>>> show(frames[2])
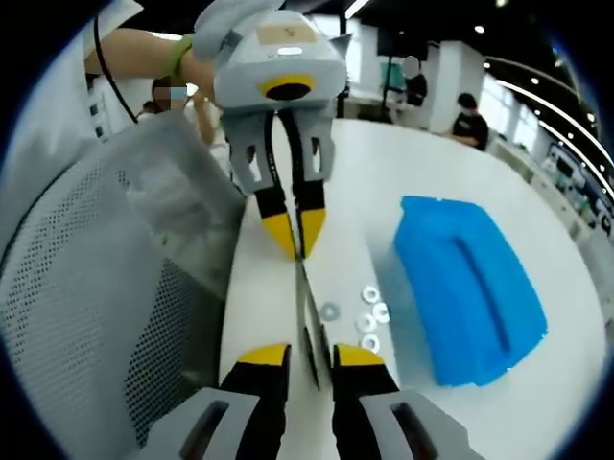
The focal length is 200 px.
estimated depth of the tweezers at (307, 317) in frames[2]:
15 cm
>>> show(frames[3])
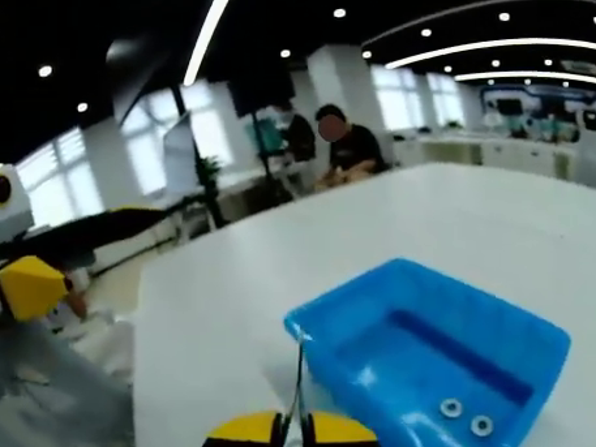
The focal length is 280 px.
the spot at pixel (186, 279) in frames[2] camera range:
15 cm
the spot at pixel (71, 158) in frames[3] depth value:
281 cm
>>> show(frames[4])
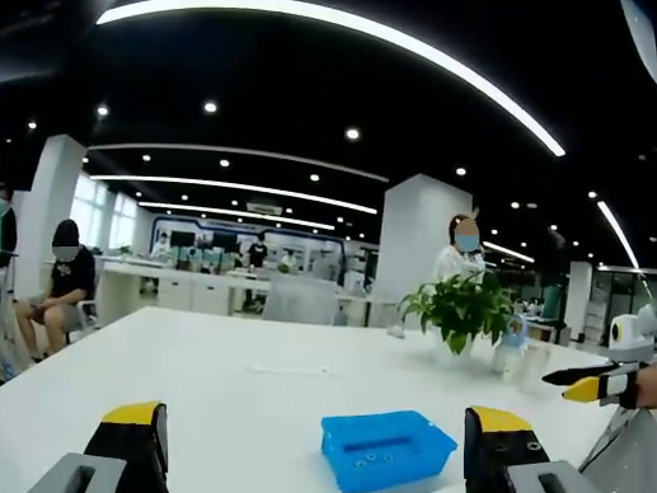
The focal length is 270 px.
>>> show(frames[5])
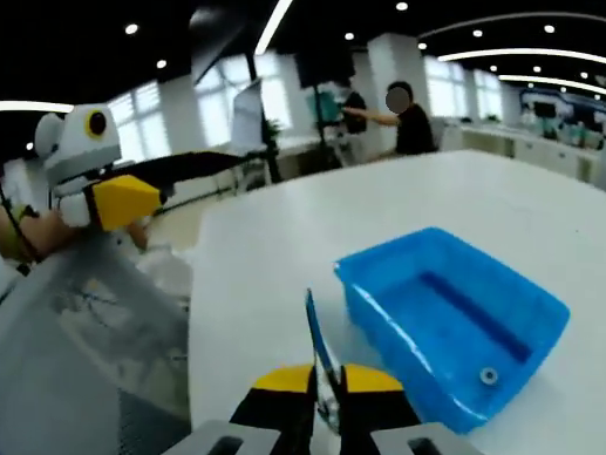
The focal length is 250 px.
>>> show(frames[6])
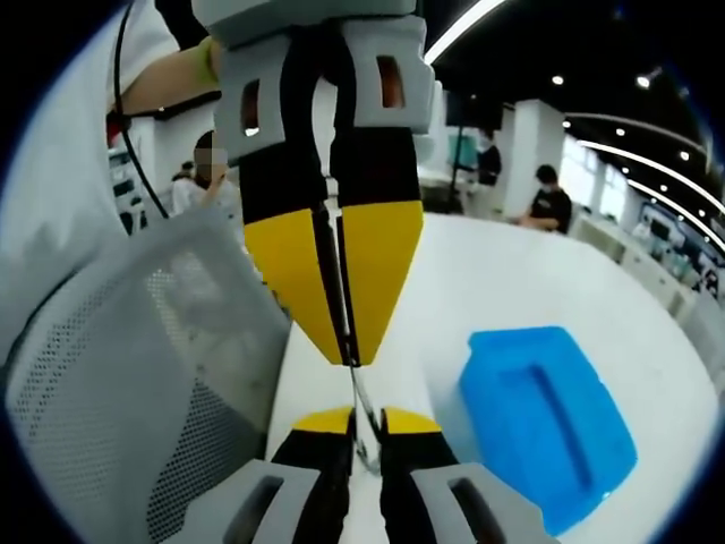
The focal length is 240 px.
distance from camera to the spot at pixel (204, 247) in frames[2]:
18 cm
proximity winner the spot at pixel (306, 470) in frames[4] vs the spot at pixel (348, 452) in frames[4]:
The spot at pixel (306, 470) in frames[4]
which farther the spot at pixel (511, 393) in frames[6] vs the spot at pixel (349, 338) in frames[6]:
The spot at pixel (511, 393) in frames[6]
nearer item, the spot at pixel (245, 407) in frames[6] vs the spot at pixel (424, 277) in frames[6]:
The spot at pixel (245, 407) in frames[6]
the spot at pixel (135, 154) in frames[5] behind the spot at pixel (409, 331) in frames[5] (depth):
299 cm
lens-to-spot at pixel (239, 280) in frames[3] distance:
40 cm
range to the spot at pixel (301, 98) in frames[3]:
427 cm
